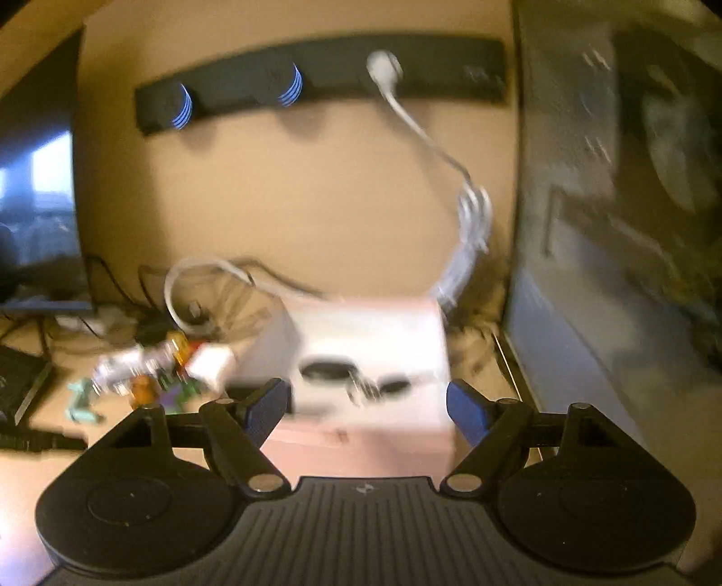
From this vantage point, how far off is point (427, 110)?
34.3cm.
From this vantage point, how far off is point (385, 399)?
34.1cm.
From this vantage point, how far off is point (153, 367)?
34.4cm.
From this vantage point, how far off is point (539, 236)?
28.1cm.
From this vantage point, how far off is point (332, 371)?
37.3cm.
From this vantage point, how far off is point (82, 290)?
34.1cm.
